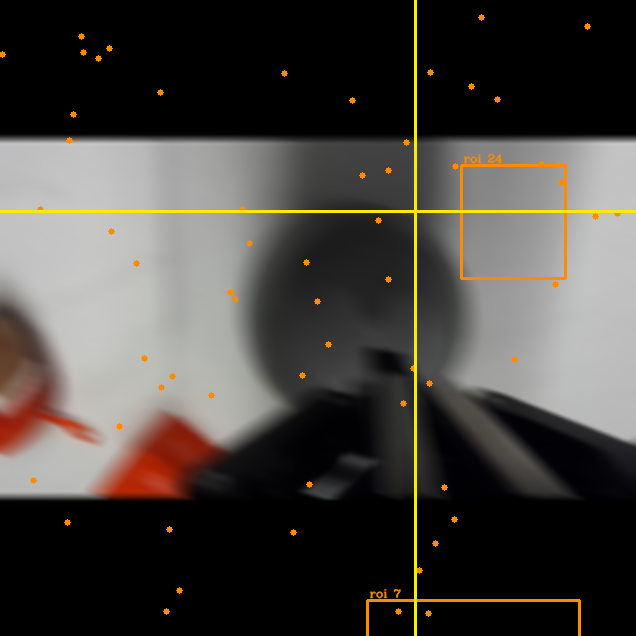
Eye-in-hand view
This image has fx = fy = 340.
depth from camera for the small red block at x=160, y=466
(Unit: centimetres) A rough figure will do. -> Roughly 25 cm.
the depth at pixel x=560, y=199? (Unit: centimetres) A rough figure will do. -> Close to 26 cm.
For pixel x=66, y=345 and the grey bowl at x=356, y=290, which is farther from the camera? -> Pixel x=66, y=345 is further.
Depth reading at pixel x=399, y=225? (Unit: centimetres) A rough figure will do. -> 22 cm from the camera.
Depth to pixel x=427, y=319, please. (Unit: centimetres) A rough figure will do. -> The depth is 22 cm.
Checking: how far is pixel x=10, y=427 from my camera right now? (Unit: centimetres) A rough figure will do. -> I'd say 25 cm.
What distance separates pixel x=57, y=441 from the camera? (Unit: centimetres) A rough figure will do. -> 29 cm or so.
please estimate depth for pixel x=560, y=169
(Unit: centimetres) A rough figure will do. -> Approximately 26 cm.
